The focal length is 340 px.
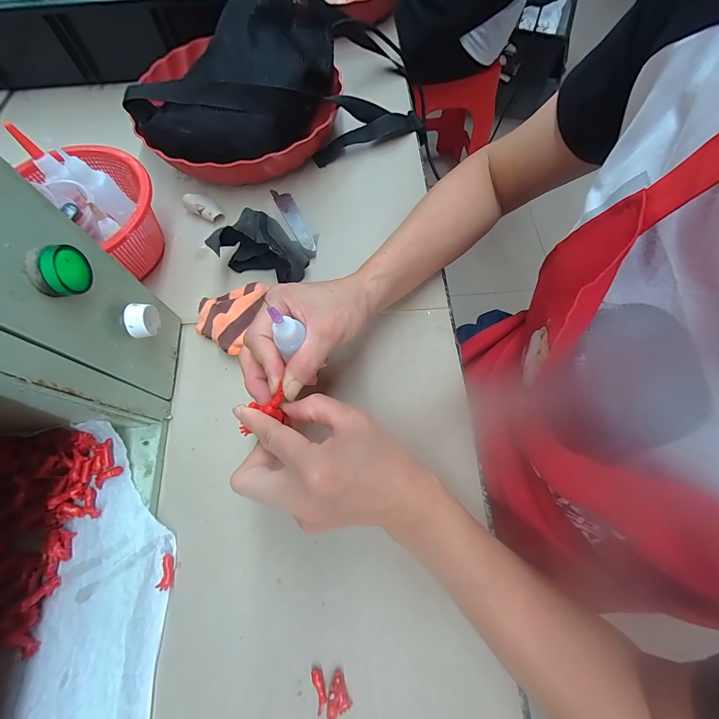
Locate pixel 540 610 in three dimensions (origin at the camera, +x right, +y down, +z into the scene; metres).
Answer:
(0.109, 0.151, 0.202)

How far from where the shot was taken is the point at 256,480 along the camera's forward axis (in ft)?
0.663

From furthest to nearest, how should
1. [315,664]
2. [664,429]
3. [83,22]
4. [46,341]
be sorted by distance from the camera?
[83,22] → [315,664] → [46,341] → [664,429]

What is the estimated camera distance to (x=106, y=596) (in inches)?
9.53

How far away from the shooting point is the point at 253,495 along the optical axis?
20.1 cm

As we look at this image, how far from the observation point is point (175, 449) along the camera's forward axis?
0.967 ft

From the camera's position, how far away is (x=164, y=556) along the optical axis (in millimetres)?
260

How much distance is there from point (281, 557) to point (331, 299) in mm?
204

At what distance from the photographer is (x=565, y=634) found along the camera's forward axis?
0.198m

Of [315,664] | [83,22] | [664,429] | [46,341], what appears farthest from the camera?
[83,22]

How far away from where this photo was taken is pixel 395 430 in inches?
11.75

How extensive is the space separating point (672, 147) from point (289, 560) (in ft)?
1.171

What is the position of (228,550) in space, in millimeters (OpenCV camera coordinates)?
(-103, 150, 264)

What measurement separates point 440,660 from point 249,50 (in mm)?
572

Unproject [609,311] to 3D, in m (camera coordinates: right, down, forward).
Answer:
(0.152, -0.029, 0.205)

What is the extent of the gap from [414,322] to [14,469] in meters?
0.353

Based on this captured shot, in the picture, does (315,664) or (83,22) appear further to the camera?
(83,22)

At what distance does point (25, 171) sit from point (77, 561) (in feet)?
1.187

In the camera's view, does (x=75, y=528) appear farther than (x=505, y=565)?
Yes

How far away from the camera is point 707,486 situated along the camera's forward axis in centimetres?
14.5

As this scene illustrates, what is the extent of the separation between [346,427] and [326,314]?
0.084 metres

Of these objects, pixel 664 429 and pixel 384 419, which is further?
pixel 384 419

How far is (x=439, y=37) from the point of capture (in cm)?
75.3
